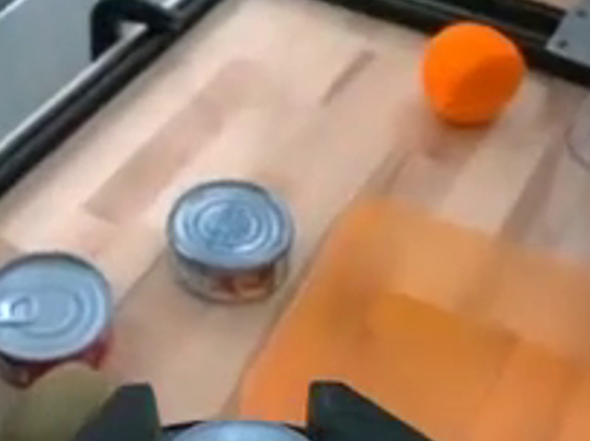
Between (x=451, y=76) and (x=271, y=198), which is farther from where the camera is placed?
(x=451, y=76)

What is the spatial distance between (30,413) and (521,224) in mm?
378

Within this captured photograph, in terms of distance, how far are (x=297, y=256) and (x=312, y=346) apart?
0.09m

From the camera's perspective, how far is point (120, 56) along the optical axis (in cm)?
77.9

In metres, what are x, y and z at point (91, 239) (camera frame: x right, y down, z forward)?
(-0.143, 0.013, 0.647)

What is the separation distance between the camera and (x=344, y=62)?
82.0 centimetres

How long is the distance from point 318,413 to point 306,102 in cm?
68.4

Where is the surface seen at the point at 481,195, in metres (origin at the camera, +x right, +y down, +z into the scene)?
(0.132, -0.017, 0.715)

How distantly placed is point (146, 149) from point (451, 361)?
0.28 m

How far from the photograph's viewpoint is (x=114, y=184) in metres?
0.69

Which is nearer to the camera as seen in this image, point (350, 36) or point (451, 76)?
point (451, 76)

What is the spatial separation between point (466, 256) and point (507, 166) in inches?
6.13

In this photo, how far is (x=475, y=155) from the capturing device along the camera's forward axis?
0.75 meters

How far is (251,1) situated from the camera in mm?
874

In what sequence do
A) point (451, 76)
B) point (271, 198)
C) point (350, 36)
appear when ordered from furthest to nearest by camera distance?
1. point (350, 36)
2. point (451, 76)
3. point (271, 198)

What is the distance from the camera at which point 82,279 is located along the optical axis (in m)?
0.58

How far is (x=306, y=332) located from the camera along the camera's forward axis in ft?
1.89

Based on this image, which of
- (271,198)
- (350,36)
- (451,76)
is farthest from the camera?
(350,36)

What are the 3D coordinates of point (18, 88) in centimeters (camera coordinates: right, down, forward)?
(-62.1, -29.7, 206.0)

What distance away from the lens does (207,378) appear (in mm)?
575

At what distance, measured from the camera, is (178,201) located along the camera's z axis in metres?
0.63

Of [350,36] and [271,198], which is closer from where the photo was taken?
[271,198]

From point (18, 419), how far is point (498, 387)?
11.34 inches
